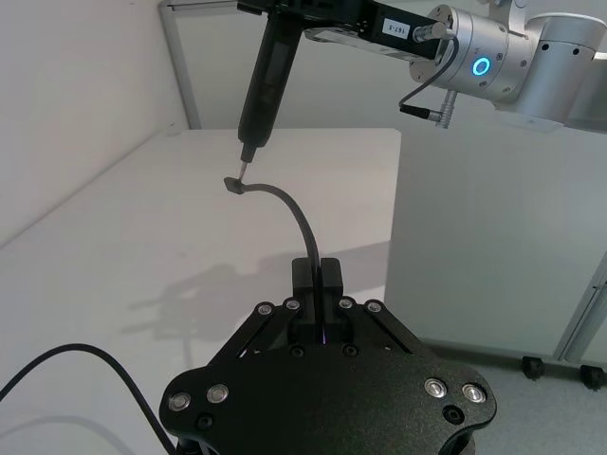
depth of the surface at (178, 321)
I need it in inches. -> 16.1 inches
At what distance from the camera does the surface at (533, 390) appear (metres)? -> 1.079 metres
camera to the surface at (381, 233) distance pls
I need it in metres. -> 0.503 metres
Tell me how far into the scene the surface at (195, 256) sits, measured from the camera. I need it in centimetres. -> 50.8 centimetres
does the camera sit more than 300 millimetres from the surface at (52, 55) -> Yep
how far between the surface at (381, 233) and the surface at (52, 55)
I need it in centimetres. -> 59.4 centimetres
